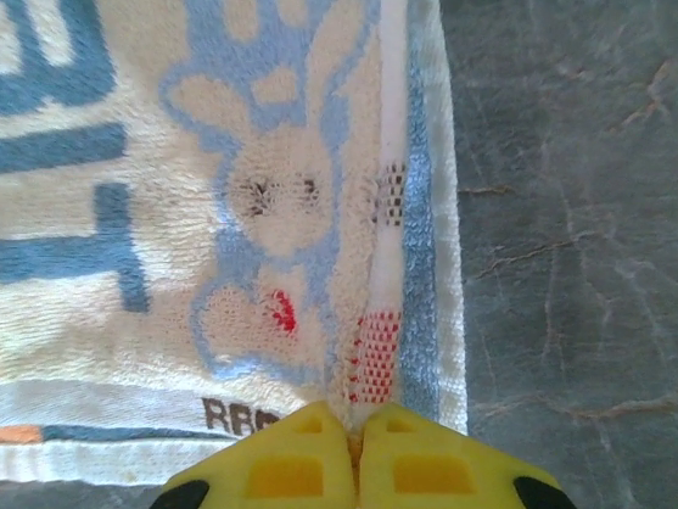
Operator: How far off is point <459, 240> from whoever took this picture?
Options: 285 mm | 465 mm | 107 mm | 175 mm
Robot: 107 mm
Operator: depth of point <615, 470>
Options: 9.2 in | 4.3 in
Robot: 4.3 in
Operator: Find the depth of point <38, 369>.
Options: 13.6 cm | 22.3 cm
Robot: 13.6 cm
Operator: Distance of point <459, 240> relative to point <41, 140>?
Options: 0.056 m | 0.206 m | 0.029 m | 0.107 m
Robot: 0.107 m
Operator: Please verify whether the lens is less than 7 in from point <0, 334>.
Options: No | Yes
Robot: Yes
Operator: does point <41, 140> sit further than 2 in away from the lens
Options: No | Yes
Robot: Yes
